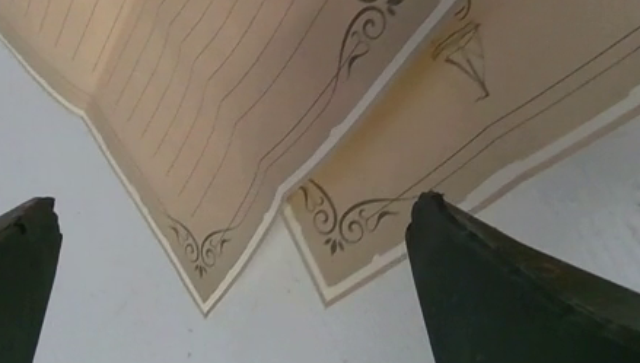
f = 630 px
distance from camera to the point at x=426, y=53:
202 millimetres
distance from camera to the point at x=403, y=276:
265 millimetres
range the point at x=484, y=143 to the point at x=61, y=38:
229 millimetres
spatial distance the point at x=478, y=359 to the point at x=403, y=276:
151 millimetres
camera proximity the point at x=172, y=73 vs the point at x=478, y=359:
the point at x=478, y=359
